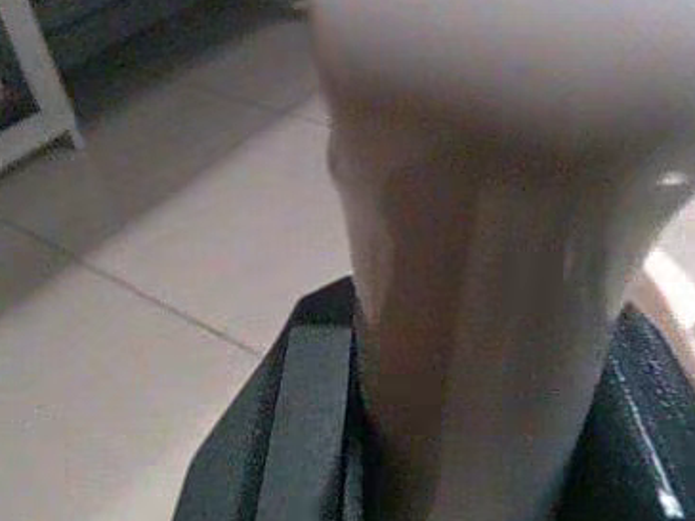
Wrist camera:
If I'm looking through this camera, how far away is the surface at <398, 464>? Roughly is fine.
7 cm.
what depth is the surface at <453, 510> at
Roughly is fine.
7 cm.
I'd like to know the distance between the surface at <472, 512> and the surface at <380, 485>. Roughly is fine.
1 cm.
Find the real distance, not the image one, between the surface at <631, 344> and the surface at <453, 510>. Roughly is fine.
2 cm.
Give the depth of the surface at <631, 466> relative to the camera. Roughly is fine.
6 cm.
Roughly how far is the surface at <348, 476> from the surface at <631, 466> in the actual scene? Roughly is fine.
2 cm.
Find the depth of the surface at <472, 512>. Roughly is fine.
7 cm.
